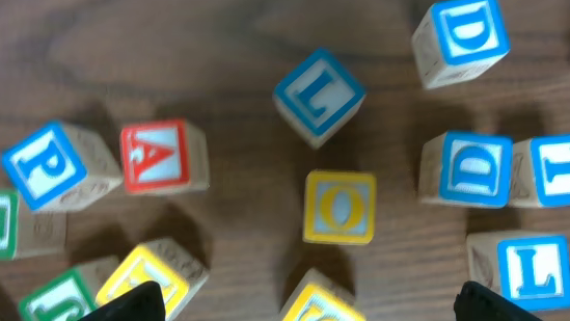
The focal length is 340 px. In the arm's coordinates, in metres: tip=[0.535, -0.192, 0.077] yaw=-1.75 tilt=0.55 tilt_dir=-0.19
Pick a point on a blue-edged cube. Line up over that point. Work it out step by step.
Blue-edged cube: at (320, 94)
Where the gripper would land: (303, 263)
Gap right in the image ~ 0.006 m
Gap up in the image ~ 0.077 m
Image right, in the arm's axes = (cos(yaw), sin(yaw)) = (cos(-1.75), sin(-1.75)) = (-0.178, -0.984)
Image up, in the arm's axes = (-sin(yaw), cos(yaw)) = (0.984, -0.178)
Move = gap right * image right + gap up * image up = 0.006 * (-0.178, -0.984) + 0.077 * (0.984, -0.178) = (0.075, -0.020) m
Target = tip + move = (0.535, -0.192) + (0.075, -0.020) = (0.610, -0.212) m
Distance to move = sqrt(0.075**2 + (-0.020)**2) = 0.078 m
Lined up before moving (within 0.02 m)? 0.078 >= 0.02, so no
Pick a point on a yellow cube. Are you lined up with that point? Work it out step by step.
Yellow cube: at (341, 192)
Where the gripper would land: (303, 263)
Gap right in the image ~ 0.015 m
Gap up in the image ~ 0.034 m
Image right, in the arm's axes = (cos(yaw), sin(yaw)) = (cos(-1.75), sin(-1.75)) = (-0.178, -0.984)
Image up, in the arm's axes = (-sin(yaw), cos(yaw)) = (0.984, -0.178)
Move = gap right * image right + gap up * image up = 0.015 * (-0.178, -0.984) + 0.034 * (0.984, -0.178) = (0.031, -0.021) m
Target = tip + move = (0.535, -0.192) + (0.031, -0.021) = (0.566, -0.213) m
Distance to move = sqrt(0.031**2 + (-0.021)**2) = 0.037 m
Lined up (within 0.02 m)? 0.037 >= 0.02, so no
